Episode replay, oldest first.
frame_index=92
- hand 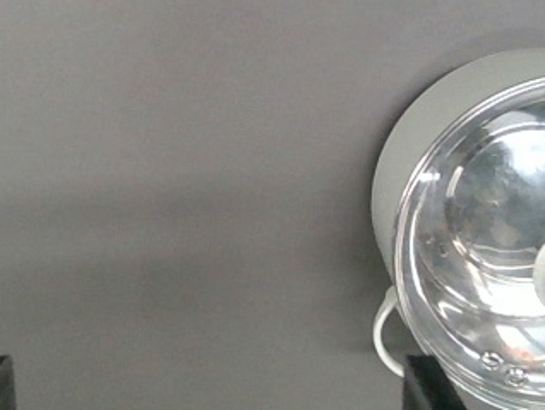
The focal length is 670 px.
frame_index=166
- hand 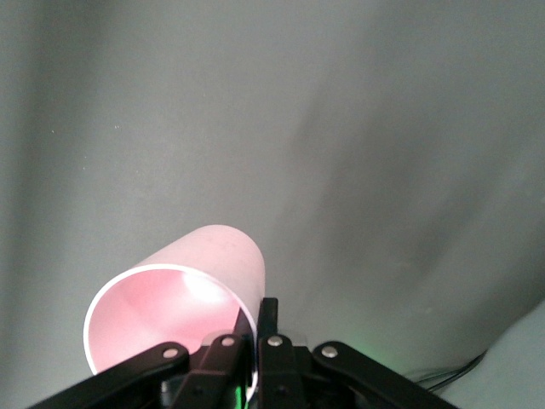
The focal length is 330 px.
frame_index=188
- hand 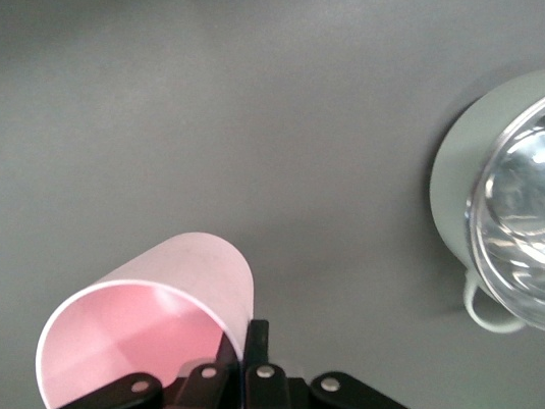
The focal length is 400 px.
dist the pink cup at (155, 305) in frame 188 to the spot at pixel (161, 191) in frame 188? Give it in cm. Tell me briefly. Estimated: 33.9 centimeters.
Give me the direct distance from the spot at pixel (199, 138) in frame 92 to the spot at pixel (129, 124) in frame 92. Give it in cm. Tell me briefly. That's roughly 6.3 centimeters.
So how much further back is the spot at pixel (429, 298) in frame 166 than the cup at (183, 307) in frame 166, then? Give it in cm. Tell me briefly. That's about 50.8 centimeters.
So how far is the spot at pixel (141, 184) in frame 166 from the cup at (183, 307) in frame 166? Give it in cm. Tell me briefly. Best guess: 44.2 centimeters.
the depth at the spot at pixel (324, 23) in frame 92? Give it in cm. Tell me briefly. Around 54.5 centimeters.
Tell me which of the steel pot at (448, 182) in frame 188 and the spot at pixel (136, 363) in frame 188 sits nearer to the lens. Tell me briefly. It's the spot at pixel (136, 363) in frame 188.
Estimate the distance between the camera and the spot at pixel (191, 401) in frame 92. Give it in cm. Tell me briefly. I'd say 66.5 centimeters.
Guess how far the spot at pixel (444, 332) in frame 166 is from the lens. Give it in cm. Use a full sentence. The camera is 73.9 centimeters from the spot at pixel (444, 332) in frame 166.
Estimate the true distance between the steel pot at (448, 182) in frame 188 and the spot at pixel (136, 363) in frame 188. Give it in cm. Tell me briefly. Looks like 35.8 centimeters.
